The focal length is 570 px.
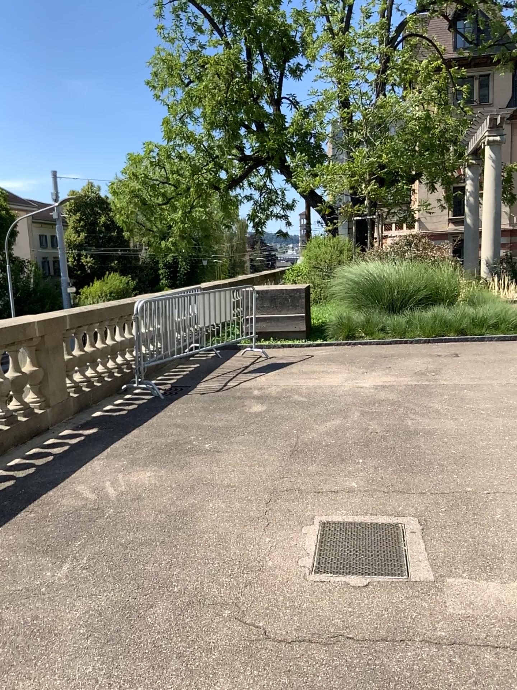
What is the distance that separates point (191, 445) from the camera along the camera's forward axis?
4832 mm

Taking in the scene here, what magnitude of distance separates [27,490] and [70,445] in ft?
3.24

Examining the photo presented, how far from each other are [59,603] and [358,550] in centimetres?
145

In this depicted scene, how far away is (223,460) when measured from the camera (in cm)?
437

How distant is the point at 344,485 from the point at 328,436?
3.51ft

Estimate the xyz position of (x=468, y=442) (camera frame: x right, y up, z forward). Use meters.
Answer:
(1.59, -0.79, 4.32)

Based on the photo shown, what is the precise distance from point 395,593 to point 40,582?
171 cm

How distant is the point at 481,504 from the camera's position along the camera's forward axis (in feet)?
10.7

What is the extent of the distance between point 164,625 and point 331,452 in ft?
7.19

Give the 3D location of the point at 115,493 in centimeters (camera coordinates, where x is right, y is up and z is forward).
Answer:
(-96, -105, 387)

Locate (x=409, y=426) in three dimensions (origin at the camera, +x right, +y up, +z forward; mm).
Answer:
(1288, -749, 4859)

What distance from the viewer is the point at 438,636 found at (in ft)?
7.26

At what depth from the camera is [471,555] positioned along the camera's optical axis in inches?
108

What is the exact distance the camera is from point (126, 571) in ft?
9.40

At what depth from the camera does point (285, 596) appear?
2.55 metres

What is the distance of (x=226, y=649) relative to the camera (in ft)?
7.29

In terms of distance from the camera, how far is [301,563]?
2.80m
